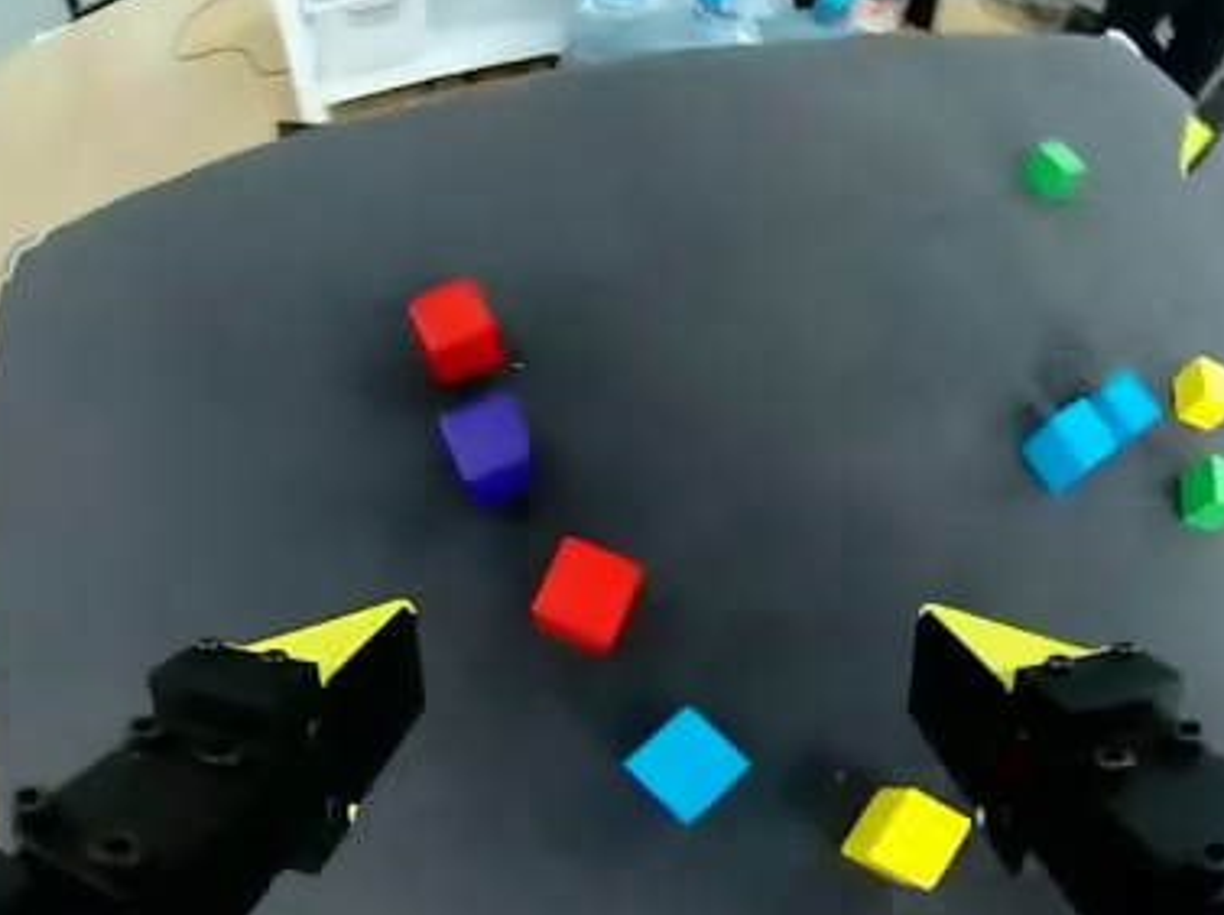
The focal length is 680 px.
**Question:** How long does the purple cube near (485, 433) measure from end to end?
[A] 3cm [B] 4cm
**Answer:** B

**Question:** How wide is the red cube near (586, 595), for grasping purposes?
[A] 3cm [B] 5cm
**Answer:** A

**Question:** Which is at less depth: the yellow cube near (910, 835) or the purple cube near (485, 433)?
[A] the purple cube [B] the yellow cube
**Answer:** B

